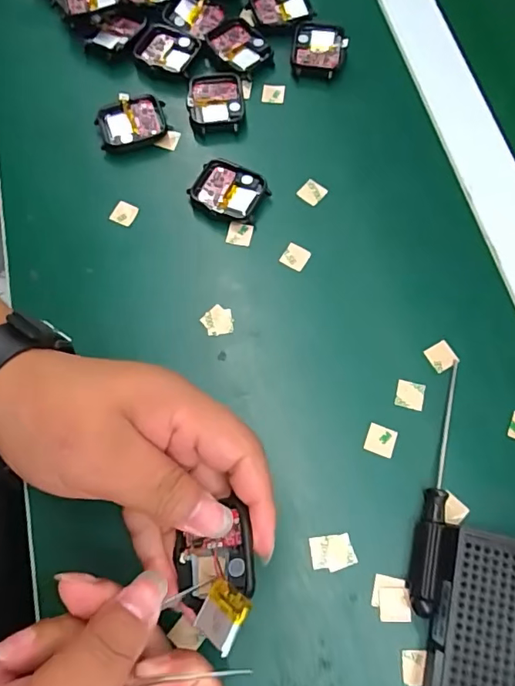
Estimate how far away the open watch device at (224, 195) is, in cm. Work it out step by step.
Edges: (199, 174), (257, 210)
True span ~ 4.5 cm
Span in the image = sqrt((257 - 199)**2 + (210 - 174)**2) = 68 px
Focal length ~ 500 px
Depth = focal length * true span / span in the image = 500 * 4.5 / 68 = 33.1 cm
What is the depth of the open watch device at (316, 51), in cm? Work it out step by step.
Edges: (291, 52), (347, 52)
True span ~ 4.1 cm
Span in the image = 347 - 291 = 56 px
Depth = focal length * true span / span in the image = 500 * 4.1 / 56 = 36.6 cm
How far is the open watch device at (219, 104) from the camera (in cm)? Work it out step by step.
Edges: (214, 73), (214, 132)
True span ~ 4.1 cm
Span in the image = 132 - 73 = 59 px
Depth = focal length * true span / span in the image = 500 * 4.1 / 59 = 34.7 cm
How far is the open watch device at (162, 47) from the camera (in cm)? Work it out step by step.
Edges: (139, 39), (191, 64)
True span ~ 4.2 cm
Span in the image = sqrt((191 - 139)**2 + (64 - 39)**2) = 58 px
Depth = focal length * true span / span in the image = 500 * 4.2 / 58 = 36.2 cm
